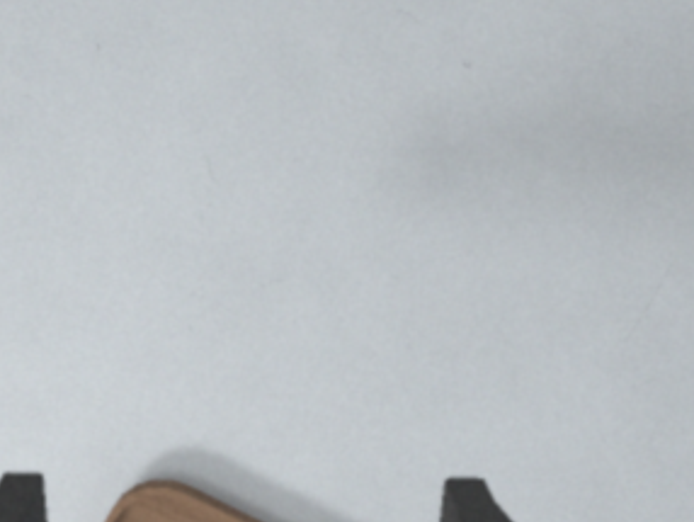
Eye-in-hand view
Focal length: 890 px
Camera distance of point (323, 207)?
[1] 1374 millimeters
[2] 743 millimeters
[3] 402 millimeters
3
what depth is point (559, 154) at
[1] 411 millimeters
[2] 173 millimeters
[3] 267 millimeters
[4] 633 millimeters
1
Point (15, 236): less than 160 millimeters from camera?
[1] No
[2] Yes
1
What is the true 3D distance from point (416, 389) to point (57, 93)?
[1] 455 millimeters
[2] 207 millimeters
2
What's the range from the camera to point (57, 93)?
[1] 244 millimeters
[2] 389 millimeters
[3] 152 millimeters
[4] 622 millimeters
2
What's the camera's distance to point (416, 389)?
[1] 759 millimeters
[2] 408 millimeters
2
